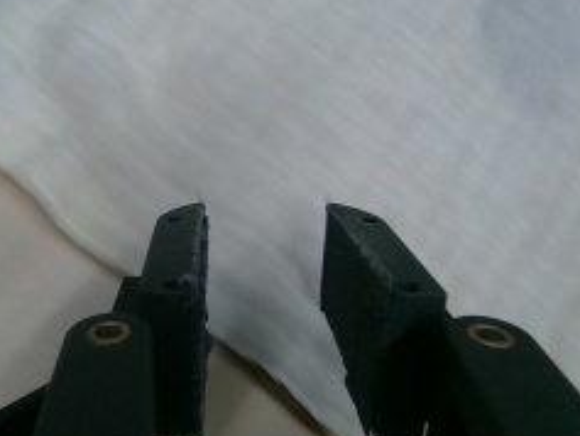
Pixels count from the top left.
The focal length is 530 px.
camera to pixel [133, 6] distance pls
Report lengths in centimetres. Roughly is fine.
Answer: 17 cm.
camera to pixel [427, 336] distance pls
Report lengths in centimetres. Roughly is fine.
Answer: 8 cm.
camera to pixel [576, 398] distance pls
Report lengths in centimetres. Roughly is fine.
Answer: 6 cm.
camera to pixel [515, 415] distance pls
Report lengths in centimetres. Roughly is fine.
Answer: 6 cm.
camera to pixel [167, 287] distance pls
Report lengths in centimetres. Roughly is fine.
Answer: 8 cm.
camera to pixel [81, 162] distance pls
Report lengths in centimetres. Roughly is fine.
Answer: 14 cm.
